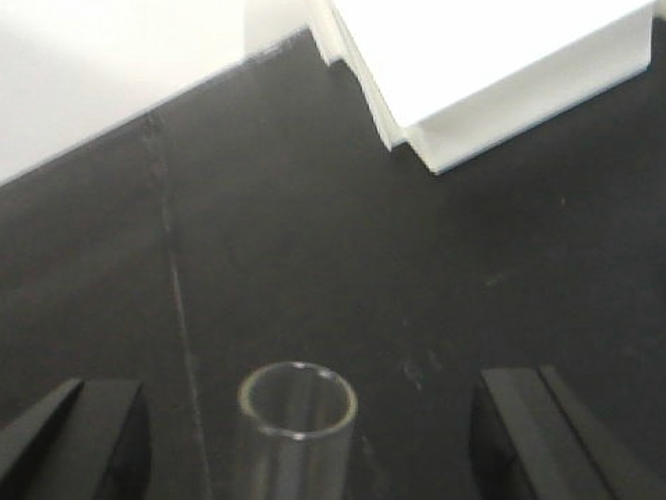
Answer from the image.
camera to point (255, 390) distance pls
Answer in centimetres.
14.3 centimetres.

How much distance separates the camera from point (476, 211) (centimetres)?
36.1 centimetres.

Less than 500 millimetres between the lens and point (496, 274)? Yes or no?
Yes.

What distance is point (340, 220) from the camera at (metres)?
0.399 metres.

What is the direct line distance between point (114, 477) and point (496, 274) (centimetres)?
25.9 centimetres.

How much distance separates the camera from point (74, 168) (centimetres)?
59.3 centimetres.

